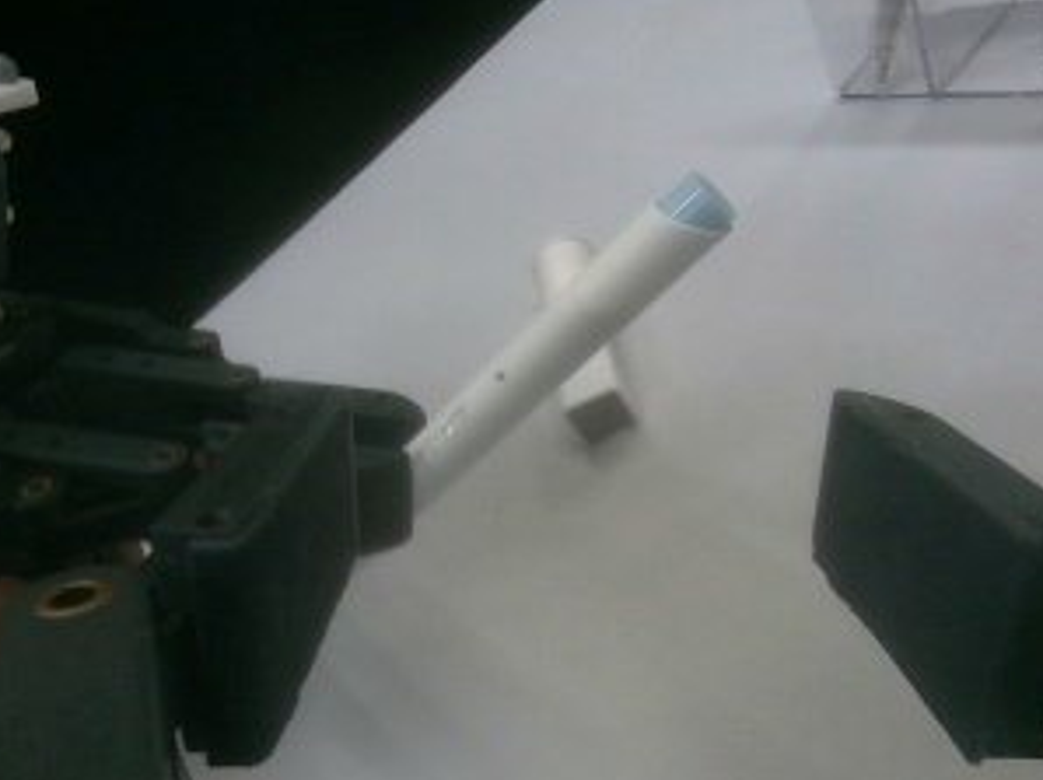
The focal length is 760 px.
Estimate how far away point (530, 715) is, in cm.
19.2
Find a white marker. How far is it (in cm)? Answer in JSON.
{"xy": [684, 222], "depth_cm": 13.1}
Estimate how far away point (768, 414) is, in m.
0.217
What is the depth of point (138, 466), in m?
0.143
